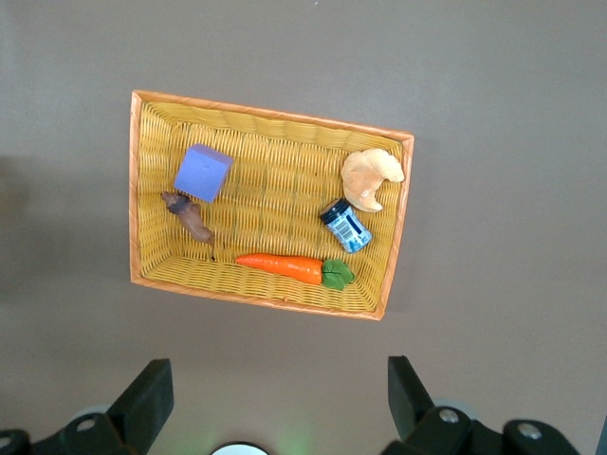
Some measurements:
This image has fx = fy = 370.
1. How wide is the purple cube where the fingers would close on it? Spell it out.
Six centimetres.
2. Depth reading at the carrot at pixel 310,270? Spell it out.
Fifty-eight centimetres.
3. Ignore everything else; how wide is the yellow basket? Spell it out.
Thirty-nine centimetres.
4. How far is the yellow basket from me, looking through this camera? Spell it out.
Fifty-seven centimetres.
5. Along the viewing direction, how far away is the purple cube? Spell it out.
Fifty-one centimetres.
